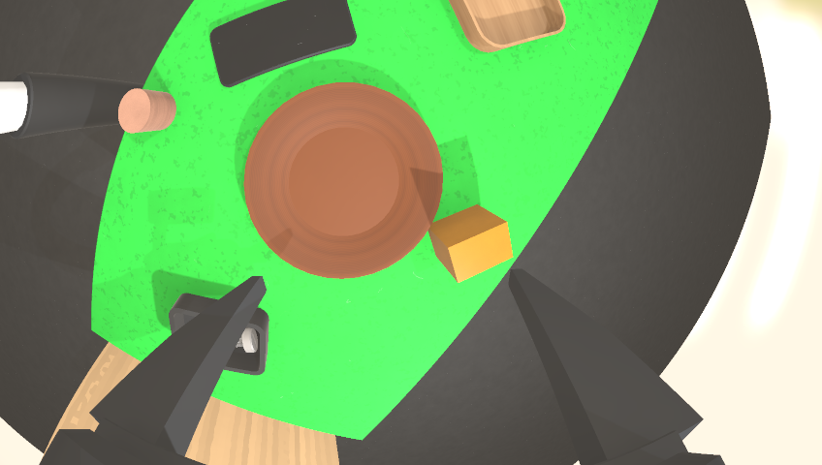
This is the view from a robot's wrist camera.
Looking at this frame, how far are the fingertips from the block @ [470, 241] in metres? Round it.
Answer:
The block @ [470, 241] is 0.20 metres away.
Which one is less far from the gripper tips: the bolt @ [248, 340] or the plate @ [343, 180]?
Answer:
I'd say the plate.
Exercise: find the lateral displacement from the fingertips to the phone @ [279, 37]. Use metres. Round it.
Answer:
Best guess: 0.11 metres to the left.
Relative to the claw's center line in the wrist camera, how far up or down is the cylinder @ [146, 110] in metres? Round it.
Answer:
Go 0.08 metres up.
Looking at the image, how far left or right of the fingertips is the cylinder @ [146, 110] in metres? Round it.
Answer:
That's 0.22 metres to the left.
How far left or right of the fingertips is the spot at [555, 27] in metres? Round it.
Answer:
Looks like 0.19 metres to the right.
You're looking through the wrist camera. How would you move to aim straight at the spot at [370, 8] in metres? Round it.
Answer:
0.03 metres to the left and 0.16 metres up in the gripper's own frame.
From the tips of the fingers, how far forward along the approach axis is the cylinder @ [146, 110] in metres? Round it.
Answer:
Around 0.13 metres to go.
